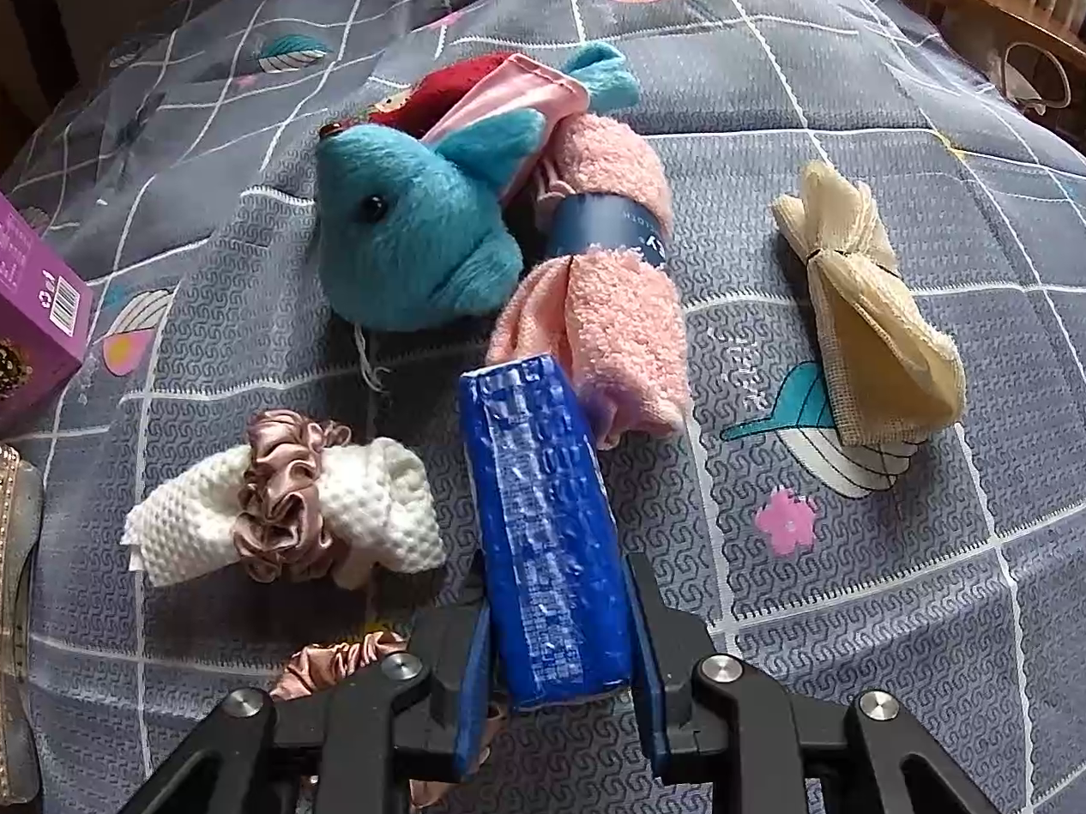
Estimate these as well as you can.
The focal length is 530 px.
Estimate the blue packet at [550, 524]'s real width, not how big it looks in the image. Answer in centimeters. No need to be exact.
3

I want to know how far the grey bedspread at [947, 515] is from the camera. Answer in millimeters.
143

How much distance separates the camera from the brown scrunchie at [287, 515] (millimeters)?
124

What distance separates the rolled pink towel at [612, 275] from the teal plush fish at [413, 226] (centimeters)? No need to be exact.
6

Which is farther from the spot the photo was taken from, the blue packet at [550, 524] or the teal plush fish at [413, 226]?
teal plush fish

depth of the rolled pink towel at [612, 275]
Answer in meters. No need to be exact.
0.15

